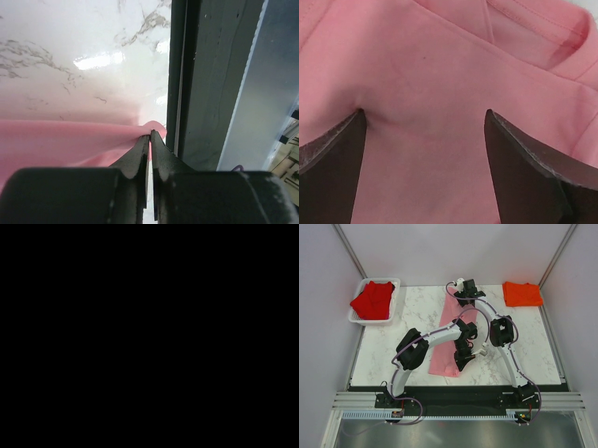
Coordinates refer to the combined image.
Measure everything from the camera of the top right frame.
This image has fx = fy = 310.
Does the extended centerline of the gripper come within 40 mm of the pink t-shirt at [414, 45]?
yes
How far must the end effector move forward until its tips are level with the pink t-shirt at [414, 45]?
26 mm
